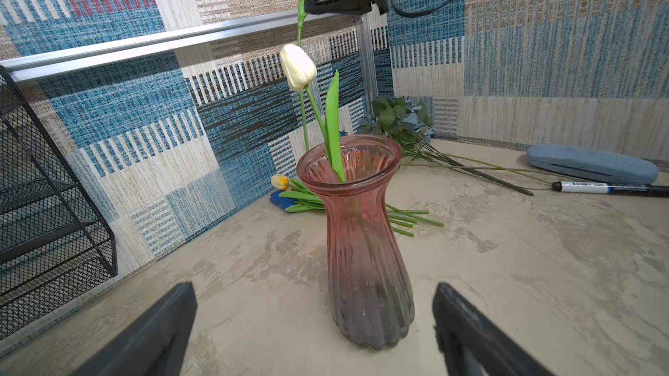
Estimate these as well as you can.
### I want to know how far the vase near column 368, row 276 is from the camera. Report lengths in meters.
0.250 m.

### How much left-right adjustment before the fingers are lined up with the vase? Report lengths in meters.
0.059 m right.

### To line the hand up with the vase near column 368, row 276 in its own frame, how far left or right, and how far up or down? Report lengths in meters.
0.059 m right / 0.128 m down.

